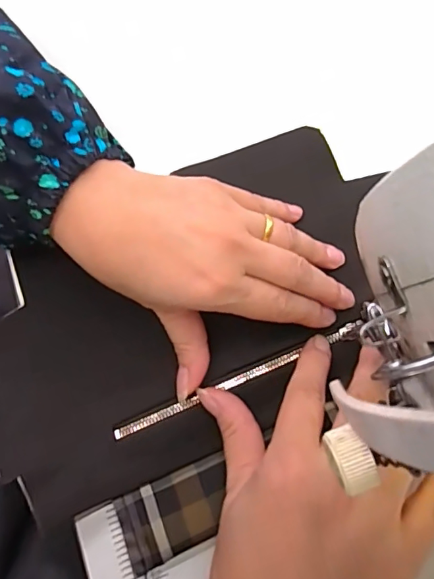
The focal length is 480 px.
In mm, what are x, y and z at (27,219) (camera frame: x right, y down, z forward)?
(-100, -38, 250)

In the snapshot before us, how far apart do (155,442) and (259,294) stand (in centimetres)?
10.6

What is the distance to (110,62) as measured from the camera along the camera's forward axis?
438 millimetres

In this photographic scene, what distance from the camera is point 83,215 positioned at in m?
0.246

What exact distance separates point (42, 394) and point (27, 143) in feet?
0.484

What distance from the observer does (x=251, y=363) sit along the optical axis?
0.986 ft

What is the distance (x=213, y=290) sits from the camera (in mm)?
247

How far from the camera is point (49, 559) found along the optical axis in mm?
425

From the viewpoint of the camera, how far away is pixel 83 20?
0.401 m

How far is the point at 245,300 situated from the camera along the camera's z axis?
25.7cm

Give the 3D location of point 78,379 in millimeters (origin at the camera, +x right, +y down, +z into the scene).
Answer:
(-84, 51, 303)

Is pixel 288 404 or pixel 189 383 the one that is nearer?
pixel 288 404

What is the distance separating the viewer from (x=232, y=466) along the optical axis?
26.8 centimetres

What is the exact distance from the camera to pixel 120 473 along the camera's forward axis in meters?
0.287

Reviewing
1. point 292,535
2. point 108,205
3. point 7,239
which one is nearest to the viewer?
point 292,535

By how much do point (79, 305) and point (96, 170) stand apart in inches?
3.78

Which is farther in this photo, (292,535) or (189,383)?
(189,383)

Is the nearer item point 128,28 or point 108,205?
point 108,205

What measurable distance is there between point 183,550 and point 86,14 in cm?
41.4

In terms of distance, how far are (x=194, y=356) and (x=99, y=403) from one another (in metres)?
0.065

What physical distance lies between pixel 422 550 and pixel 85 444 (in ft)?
0.574

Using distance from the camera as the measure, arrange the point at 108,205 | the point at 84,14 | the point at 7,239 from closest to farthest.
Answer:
1. the point at 108,205
2. the point at 7,239
3. the point at 84,14

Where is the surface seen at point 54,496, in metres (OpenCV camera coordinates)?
(-0.087, 0.107, 0.280)
